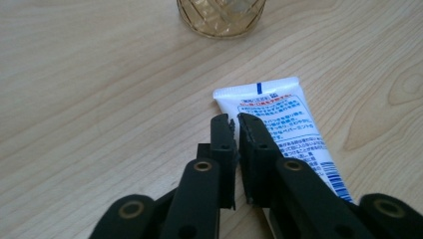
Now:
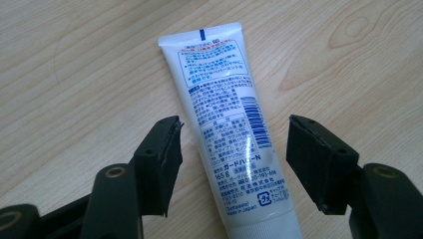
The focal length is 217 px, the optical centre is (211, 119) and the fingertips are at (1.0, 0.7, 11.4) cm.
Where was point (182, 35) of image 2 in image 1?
[238, 88]
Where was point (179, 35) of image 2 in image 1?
[235, 88]
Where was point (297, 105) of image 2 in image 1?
[367, 167]
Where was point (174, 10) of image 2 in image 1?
[224, 62]
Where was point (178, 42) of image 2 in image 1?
[234, 95]
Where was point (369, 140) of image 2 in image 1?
out of view
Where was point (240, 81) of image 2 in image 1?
[315, 142]
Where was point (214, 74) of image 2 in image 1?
[285, 133]
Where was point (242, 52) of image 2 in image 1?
[308, 108]
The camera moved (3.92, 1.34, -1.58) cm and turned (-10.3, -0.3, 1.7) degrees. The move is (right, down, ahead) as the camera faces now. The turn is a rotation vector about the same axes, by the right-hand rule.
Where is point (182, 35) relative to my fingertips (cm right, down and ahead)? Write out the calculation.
Same point in image 1: (238, 88)
Lens distortion: small
With the camera's turn undone = (238, 88) rotated by (10.3, 0.3, -1.7) degrees = (239, 46)
Disparity in x = 239 − 182 = 57 px
Pixels from centre = 239 − 211 = 28 px
Depth = (focal length × move right − pixels from centre × move ahead) ÷ disparity = (217 × 3.92 − 28 × (-1.58)) ÷ 57 = (850.64 − (-44.24)) ÷ 57 = 894.88 ÷ 57 = 15.7 cm
Right of the camera = (x − centre x) × depth ÷ focal length = (182 − 211) × 15.7 ÷ 217 = -2.1 cm
Down from the camera = (y − centre y) × depth ÷ focal length = (35 − 119) × 15.7 ÷ 217 = -6.1 cm
Offset = (right, down, depth) − fingertips = (-2.1, -6.1, 15.7) − (1.0, 0.7, 11.4) = (-3.1, -6.8, 4.3) cm
Would the fingertips close on that exact spot? no
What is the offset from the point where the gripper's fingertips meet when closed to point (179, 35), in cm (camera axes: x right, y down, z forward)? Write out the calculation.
Same point in image 1: (235, 88)
Lens distortion: small
With the camera's turn undone = (235, 88) rotated by (10.3, 0.3, -1.7) degrees = (236, 46)
Disparity in x = 236 − 179 = 57 px
Pixels from centre = 236 − 211 = 25 px
Depth = (focal length × move right − pixels from centre × move ahead) ÷ disparity = (217 × 3.92 − 25 × (-1.58)) ÷ 57 = (850.64 − (-39.5)) ÷ 57 = 890.14 ÷ 57 = 15.6 cm
Right of the camera = (x − centre x) × depth ÷ focal length = (179 − 211) × 15.6 ÷ 217 = -2.3 cm
Down from the camera = (y − centre y) × depth ÷ focal length = (35 − 119) × 15.6 ÷ 217 = -6.0 cm
Offset = (right, down, depth) − fingertips = (-2.3, -6.0, 15.6) − (1.0, 0.7, 11.4) = (-3.3, -6.7, 4.2) cm
Would the fingertips close on that exact spot? no
